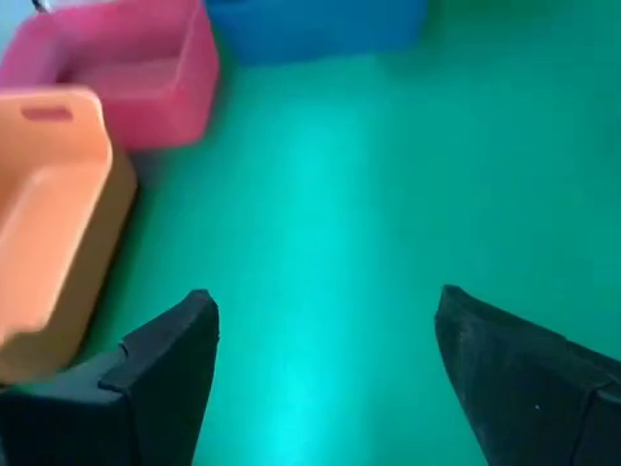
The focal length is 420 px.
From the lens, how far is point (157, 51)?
41.1 cm

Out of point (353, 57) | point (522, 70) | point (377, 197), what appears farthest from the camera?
point (353, 57)

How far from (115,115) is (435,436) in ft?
1.037

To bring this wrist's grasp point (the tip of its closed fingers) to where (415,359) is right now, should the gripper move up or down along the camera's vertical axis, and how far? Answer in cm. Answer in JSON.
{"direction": "down", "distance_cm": 5.3}

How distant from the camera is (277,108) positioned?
0.362 m

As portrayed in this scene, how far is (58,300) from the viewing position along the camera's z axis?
247 millimetres

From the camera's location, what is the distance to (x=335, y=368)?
25.1 cm

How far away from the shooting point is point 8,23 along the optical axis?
8.082 feet

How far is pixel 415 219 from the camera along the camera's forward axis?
0.289 metres

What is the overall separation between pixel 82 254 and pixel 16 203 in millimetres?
144

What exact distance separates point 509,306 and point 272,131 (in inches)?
8.64

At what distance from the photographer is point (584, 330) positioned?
239mm

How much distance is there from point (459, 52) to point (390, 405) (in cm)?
28.5

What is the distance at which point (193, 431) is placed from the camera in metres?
0.083

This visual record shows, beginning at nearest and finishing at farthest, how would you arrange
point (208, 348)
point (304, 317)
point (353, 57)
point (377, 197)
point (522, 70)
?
point (208, 348)
point (304, 317)
point (377, 197)
point (522, 70)
point (353, 57)

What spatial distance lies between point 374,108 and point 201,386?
11.72 inches

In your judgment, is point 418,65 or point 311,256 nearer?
point 311,256

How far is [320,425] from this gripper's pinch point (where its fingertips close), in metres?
0.156

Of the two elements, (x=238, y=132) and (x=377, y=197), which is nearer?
(x=377, y=197)

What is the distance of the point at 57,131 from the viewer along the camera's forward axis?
0.330 meters

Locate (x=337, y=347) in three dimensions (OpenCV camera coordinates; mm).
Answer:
(16, 70, 257)

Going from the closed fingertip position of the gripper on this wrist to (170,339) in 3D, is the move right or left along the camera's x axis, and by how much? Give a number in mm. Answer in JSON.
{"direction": "left", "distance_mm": 29}

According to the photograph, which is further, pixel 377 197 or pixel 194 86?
pixel 194 86

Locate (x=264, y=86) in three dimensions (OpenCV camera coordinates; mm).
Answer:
(-42, -132, 377)

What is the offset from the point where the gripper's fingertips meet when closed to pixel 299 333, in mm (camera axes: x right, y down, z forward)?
(-11, 43, 155)

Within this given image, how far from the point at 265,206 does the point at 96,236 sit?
121mm

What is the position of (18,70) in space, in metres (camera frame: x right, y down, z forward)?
(-0.266, -0.148, 0.365)
